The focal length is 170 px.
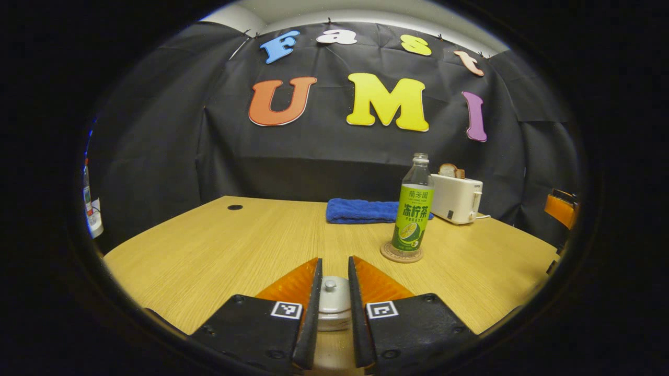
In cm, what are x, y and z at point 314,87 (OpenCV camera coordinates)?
(-8.2, -50.0, 58.0)

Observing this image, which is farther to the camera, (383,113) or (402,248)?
(383,113)

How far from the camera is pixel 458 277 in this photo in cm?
17.7

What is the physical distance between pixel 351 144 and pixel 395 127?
19.1 cm

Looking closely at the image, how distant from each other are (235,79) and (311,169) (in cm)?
72.3

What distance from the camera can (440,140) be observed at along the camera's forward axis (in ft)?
1.81

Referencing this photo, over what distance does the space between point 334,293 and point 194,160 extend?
829 millimetres

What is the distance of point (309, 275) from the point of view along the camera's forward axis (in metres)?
0.11

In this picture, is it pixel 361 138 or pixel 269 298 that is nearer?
pixel 269 298

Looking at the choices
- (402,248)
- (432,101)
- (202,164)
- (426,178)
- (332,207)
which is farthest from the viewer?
(202,164)

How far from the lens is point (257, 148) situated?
597 millimetres

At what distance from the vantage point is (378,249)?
299mm

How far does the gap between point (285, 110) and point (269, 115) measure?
70mm

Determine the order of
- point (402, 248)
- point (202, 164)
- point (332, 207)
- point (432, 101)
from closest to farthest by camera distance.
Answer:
point (402, 248) → point (332, 207) → point (432, 101) → point (202, 164)

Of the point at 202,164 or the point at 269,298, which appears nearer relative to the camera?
the point at 269,298

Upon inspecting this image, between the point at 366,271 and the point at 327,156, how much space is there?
52.0cm

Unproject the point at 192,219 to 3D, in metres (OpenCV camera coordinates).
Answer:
(-0.387, 0.085, 0.328)

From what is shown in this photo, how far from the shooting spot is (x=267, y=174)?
2.001 ft

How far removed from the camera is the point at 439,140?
55.4cm

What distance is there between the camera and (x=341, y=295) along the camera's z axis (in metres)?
0.09

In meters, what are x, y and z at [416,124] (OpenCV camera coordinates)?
(0.327, -0.304, 0.555)

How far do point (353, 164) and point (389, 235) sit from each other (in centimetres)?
31.9

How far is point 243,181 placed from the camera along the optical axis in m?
0.63
